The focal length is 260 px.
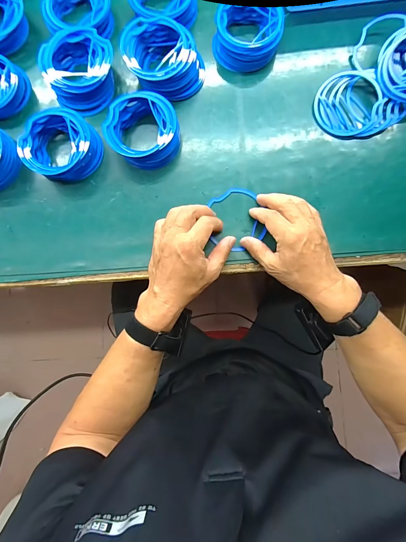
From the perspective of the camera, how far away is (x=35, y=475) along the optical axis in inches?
10.80

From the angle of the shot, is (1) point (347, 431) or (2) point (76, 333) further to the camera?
(2) point (76, 333)

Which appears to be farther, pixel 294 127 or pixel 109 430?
pixel 294 127

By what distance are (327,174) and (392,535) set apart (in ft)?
1.28

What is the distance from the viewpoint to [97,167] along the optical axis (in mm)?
402

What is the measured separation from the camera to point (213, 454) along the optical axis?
23.6 centimetres

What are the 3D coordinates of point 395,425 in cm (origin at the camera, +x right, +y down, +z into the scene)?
(23.7, 19.1, 32.5)

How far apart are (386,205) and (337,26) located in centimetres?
29.7

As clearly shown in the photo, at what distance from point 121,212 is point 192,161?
0.434ft

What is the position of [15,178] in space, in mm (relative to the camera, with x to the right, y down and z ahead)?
(-287, -141, 402)

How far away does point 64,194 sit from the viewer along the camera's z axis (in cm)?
39.9

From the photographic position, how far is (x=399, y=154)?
38.9 centimetres

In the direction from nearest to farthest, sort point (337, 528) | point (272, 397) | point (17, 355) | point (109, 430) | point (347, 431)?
point (337, 528) → point (109, 430) → point (272, 397) → point (347, 431) → point (17, 355)

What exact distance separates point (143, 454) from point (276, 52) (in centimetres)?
57.8

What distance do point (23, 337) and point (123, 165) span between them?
44.47 inches

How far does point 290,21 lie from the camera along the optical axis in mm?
418

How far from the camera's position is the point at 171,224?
13.43 inches

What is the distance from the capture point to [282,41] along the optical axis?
16.49 inches

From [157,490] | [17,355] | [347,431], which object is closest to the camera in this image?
[157,490]

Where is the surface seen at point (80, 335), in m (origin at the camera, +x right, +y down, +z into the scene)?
(-0.603, 0.318, 1.297)

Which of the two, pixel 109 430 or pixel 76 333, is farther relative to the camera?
pixel 76 333

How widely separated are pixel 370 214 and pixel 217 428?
13.96 inches

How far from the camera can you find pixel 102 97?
16.10 inches
